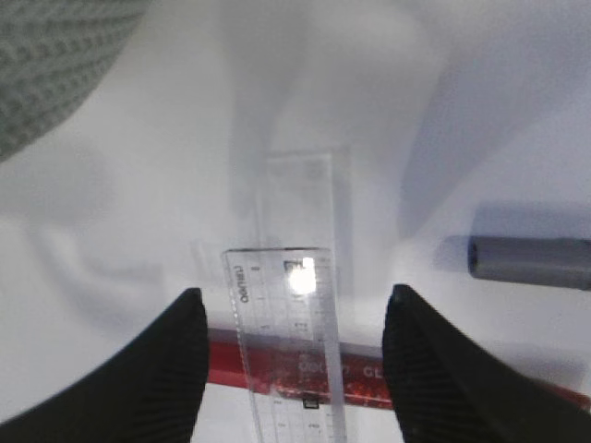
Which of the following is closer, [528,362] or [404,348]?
[404,348]

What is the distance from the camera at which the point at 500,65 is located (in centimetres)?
11.7

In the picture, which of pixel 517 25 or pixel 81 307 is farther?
pixel 81 307

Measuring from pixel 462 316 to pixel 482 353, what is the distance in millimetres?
61

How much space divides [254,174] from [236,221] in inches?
0.64

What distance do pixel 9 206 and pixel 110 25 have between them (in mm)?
79

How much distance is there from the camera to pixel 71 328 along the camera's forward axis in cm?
16.3

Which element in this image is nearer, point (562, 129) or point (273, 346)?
point (562, 129)

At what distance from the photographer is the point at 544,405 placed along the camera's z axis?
67 millimetres

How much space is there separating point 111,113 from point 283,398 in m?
0.104

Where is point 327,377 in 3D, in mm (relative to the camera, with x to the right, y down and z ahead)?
(9, 54, 141)

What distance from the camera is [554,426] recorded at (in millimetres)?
61

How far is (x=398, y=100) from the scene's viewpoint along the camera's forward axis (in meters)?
0.123

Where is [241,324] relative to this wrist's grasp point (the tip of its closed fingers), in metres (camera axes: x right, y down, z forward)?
(-0.015, 0.010, 0.011)

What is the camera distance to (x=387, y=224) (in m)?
0.135

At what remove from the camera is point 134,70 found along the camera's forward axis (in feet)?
0.424

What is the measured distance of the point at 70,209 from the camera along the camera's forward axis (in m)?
0.147

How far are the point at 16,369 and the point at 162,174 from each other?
4.03 inches

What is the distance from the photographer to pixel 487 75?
11.8 centimetres

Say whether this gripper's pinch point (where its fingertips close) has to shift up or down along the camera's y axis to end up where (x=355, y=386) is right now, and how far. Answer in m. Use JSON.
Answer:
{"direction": "down", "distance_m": 0.032}

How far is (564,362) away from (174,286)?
4.99 inches

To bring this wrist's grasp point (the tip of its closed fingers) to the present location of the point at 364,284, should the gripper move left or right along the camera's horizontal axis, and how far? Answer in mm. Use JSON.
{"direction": "right", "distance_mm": 22}

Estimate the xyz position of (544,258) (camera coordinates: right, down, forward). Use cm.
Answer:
(6.6, 1.5, 12.2)

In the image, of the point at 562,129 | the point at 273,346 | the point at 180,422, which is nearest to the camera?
the point at 180,422

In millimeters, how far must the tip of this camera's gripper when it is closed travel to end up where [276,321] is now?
13

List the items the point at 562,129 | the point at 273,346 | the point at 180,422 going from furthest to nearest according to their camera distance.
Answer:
the point at 273,346 > the point at 562,129 > the point at 180,422

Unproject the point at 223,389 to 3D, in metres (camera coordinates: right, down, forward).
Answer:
(-0.027, 0.067, 0.163)
